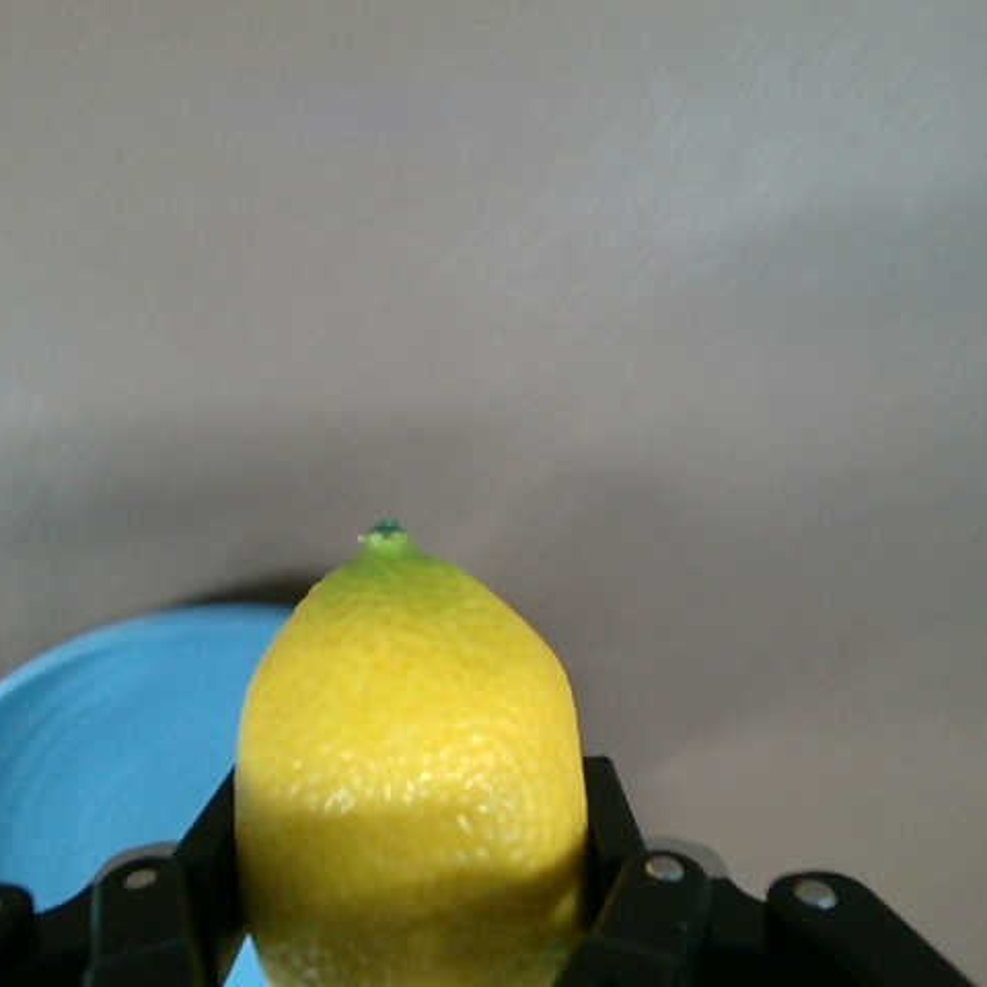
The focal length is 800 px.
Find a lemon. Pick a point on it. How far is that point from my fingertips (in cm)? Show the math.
Where the fingertips would meet: pixel (425, 786), depth ≈ 16.4 cm
Lemon: pixel (412, 802), depth ≈ 10.9 cm
Ahead = object depth − fingertip depth = 10.9 − 16.4 = -5.5 cm
Right of the fingertips ≈ 0.2 cm
Down from the fingertips ≈ -1.8 cm
Distance = √(ahead² + right² + down²) = √((-5.5)² + 0.2² + (-1.8)²) = 5.8 cm
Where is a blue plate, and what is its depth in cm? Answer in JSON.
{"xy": [95, 751], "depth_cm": 21.0}
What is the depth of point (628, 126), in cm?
20.1
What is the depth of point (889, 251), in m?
0.208
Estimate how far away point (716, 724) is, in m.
0.232
